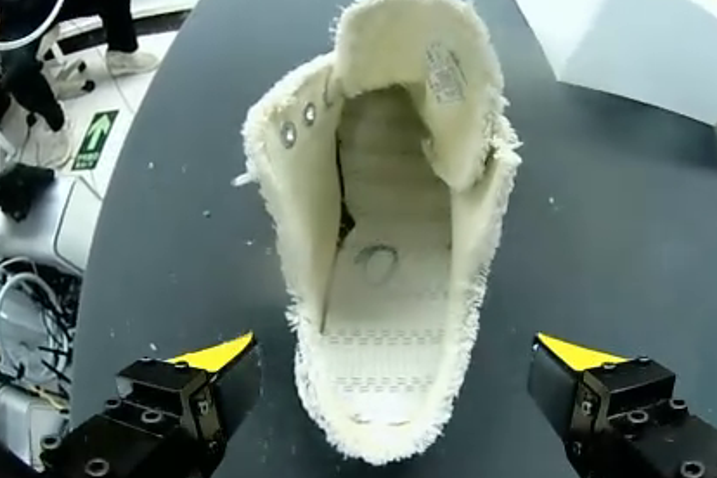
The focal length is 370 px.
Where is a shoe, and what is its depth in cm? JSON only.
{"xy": [388, 239], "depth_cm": 20.2}
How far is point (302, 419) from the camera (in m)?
0.16
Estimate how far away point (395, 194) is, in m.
0.21
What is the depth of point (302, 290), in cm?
13.6
